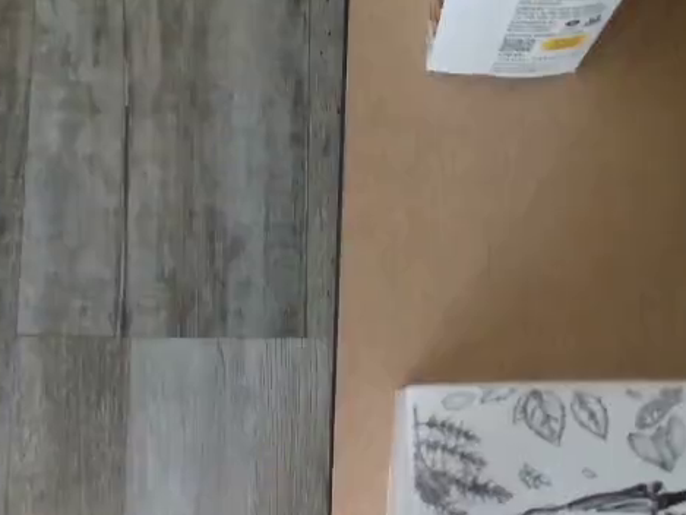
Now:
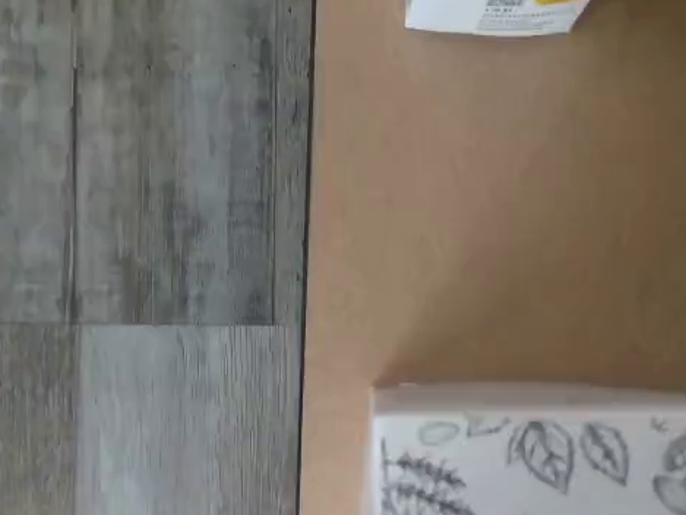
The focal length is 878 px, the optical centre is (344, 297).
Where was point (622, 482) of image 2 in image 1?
[603, 437]
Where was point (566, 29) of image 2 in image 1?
[571, 71]
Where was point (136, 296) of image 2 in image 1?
[181, 311]
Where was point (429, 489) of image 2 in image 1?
[451, 443]
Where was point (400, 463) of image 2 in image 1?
[428, 424]
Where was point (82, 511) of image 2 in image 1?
[130, 508]
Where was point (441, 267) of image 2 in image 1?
[459, 283]
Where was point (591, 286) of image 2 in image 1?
[596, 300]
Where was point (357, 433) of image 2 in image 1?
[384, 433]
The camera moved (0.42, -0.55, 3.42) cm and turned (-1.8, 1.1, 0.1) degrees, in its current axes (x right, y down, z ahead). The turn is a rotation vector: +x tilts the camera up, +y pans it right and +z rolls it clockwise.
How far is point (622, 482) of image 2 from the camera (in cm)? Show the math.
In image 1: (603, 437)
Lens distortion: small
Without the rotation = (603, 437) rotated by (1.8, -1.1, -0.1) degrees = (584, 408)
Shift in y = 408 - 482 = -74 px
Pixels from centre = 408 - 297 = 111 px
Depth = (focal length × move down - pixels from centre × move ahead) / shift = (878 × (-0.55) - 111 × 3.42) / (-74) = (-482.9 - 379.62) / (-74) = -862.52 / (-74) = 11.7 cm
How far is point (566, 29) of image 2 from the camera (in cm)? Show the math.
In image 1: (571, 71)
Lens distortion: small
Without the rotation = (571, 71) rotated by (1.8, -1.1, -0.1) degrees = (555, 42)
Shift in y = 42 - 29 = 13 px
Pixels from centre = 42 - 297 = -255 px
Depth = (focal length × move down - pixels from centre × move ahead) / shift = (878 × (-0.55) - (-255) × 3.42) / 13 = (-482.9 - (-872.1)) / 13 = 389.2 / 13 = 29.9 cm
